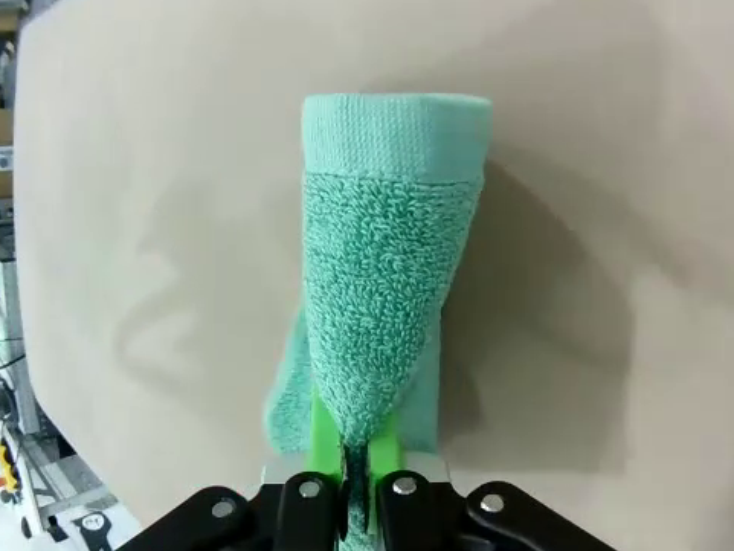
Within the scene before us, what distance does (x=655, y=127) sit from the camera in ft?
0.593

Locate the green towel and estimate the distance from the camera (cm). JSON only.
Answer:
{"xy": [380, 281], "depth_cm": 12.3}

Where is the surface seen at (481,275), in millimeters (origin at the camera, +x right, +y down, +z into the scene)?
(50, 0, 240)

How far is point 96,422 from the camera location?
0.587 m

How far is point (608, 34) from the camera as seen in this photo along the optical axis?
0.185 metres

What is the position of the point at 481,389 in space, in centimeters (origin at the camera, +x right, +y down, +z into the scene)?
(5.3, 5.2, 24.7)

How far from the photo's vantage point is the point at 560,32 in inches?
7.75

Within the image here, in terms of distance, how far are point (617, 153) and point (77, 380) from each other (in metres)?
0.642

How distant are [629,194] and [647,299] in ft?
0.131

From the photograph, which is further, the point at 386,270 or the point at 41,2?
the point at 41,2

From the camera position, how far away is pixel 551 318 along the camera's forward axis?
221 mm

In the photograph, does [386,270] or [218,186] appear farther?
[218,186]

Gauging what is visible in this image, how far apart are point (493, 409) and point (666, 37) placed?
0.567ft

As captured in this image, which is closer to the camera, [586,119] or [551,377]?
[586,119]

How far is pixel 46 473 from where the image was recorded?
190.2cm

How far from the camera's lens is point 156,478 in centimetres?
49.6

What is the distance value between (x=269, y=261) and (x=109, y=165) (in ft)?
0.811

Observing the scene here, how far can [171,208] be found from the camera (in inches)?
15.79
